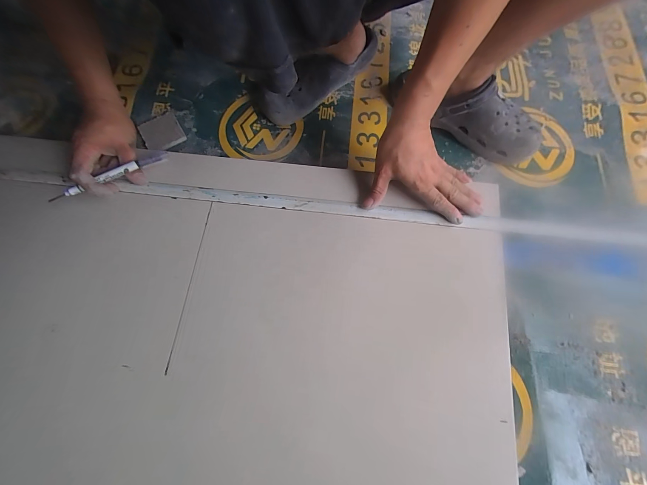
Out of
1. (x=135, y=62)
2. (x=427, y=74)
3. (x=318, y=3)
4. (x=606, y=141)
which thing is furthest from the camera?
(x=135, y=62)

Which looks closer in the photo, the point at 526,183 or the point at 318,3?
the point at 318,3

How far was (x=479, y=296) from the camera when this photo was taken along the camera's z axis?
15.00 inches

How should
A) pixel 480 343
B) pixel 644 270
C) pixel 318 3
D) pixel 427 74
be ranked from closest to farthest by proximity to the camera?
pixel 318 3
pixel 427 74
pixel 480 343
pixel 644 270

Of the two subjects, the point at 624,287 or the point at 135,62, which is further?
the point at 135,62

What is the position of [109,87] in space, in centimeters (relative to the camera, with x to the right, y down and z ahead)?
(-31.0, -22.5, 40.8)

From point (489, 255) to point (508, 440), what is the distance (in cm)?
22.2

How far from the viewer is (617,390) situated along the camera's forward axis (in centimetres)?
39.4

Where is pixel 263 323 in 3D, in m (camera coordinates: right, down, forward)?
(-0.088, 0.119, 0.416)

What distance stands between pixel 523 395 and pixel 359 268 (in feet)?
0.920

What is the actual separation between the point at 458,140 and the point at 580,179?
0.222 metres

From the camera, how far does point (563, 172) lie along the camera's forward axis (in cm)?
49.3

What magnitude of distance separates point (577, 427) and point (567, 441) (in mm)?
24

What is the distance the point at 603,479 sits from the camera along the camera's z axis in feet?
1.183

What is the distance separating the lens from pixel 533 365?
0.403m

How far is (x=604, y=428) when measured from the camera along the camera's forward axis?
1.238 ft

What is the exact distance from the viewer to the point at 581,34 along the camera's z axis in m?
0.581

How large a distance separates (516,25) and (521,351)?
441 mm

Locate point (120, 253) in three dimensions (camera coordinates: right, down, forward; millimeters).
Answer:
(-277, 15, 385)

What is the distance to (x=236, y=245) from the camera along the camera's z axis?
42.2 cm

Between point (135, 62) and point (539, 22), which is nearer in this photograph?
point (539, 22)

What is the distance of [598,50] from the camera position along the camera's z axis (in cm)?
57.0

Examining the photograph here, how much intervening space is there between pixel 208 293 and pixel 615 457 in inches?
22.96
